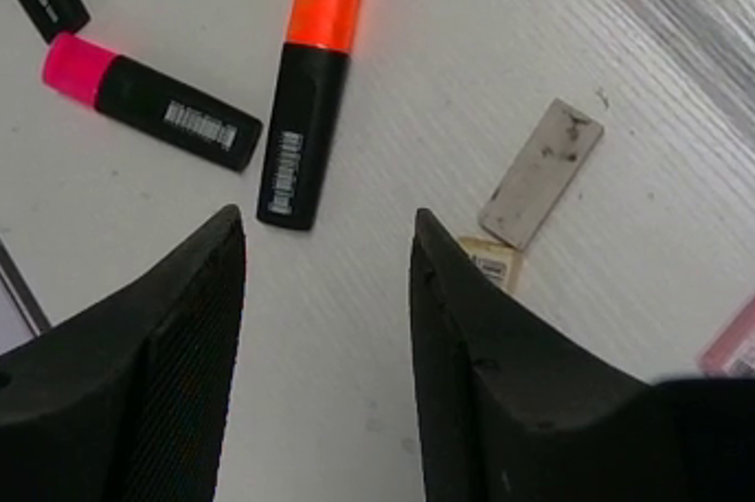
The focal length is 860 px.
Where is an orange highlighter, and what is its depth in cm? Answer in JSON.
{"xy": [312, 104], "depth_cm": 34.0}
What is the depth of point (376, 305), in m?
0.339
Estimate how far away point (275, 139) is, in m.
0.346
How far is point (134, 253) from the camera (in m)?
0.377
